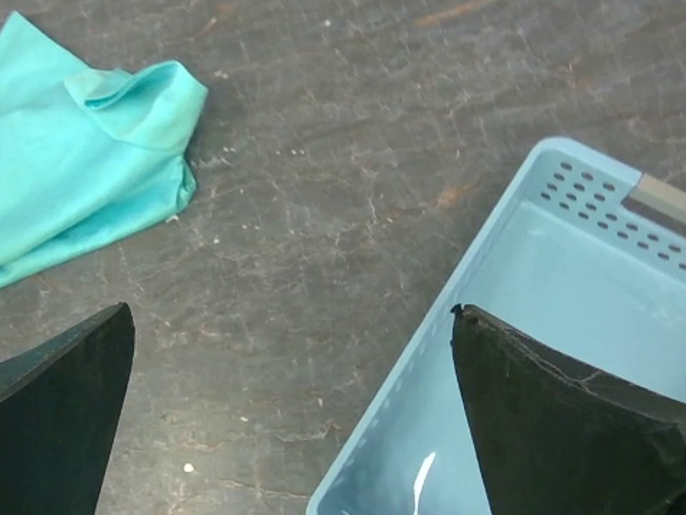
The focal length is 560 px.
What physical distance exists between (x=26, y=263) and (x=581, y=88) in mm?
487

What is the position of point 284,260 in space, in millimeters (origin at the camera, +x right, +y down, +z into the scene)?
(-48, 2, 456)

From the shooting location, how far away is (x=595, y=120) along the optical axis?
1.538ft

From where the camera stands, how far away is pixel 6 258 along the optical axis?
45.1cm

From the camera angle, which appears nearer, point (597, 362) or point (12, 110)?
point (597, 362)

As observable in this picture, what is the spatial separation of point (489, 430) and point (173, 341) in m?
0.363

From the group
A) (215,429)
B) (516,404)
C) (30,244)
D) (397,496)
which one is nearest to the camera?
(516,404)

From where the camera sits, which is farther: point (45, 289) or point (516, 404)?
point (45, 289)

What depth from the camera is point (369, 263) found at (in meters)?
0.451

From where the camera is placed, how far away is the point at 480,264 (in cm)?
42.9

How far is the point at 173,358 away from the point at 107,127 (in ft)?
0.684

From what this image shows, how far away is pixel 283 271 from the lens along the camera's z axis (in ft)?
1.489

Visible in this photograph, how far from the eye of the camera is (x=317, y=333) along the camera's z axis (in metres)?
0.438

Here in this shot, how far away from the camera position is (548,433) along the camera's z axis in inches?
3.80

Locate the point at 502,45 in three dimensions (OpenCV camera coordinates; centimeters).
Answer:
(13.7, -18.4, 49.5)

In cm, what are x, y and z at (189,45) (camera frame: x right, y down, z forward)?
(-14.6, -20.2, 52.2)

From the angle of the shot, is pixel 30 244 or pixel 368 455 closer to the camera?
pixel 368 455

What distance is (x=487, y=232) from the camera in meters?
0.366

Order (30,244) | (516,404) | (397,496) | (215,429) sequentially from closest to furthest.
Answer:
(516,404) → (397,496) → (215,429) → (30,244)

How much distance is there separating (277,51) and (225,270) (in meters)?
0.211

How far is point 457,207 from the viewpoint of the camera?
458 millimetres

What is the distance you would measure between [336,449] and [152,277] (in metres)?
0.204

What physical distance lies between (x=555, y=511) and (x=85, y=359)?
0.091 metres
